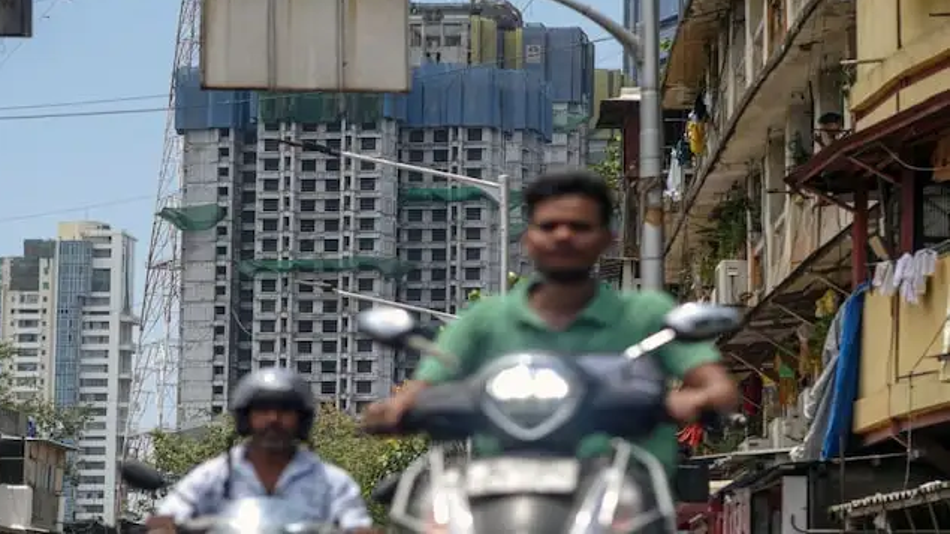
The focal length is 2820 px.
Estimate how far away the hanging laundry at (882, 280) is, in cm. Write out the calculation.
Endpoints: (888, 260), (888, 296)
Actual size ≈ 32.6 cm
Apparent size = 296 - 260 = 36 px
Depth = focal length · actual size / apparent size = 2820 · 32.6 / 36 = 2553.7 cm
